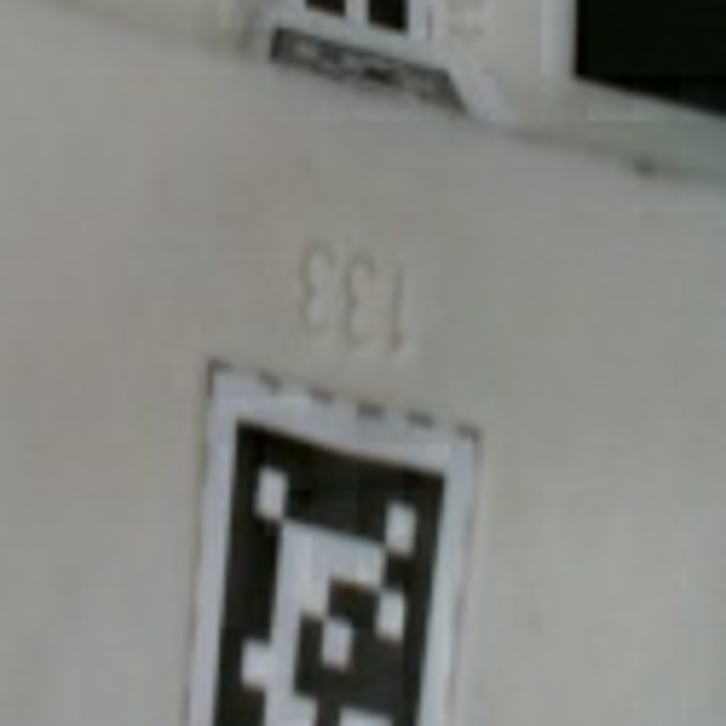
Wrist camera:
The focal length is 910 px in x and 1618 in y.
Operator: How far back from the lens is point x=417, y=37?
Robot: ~0.109 metres
Operator: Work out how far point x=607, y=233 is from point x=677, y=383.
Robot: ~0.010 metres
Operator: Tell me how far it is between point x=417, y=37 and point x=267, y=446.
Robot: ~0.040 metres
Operator: Let me check the distance from point x=596, y=486 to point x=314, y=60.
Robot: ~0.033 metres
Operator: What's the depth of point x=325, y=365 in this frame?
Robot: ~0.081 metres
Operator: Please report the distance between the lens and point x=314, y=60.
Robot: ~0.082 metres
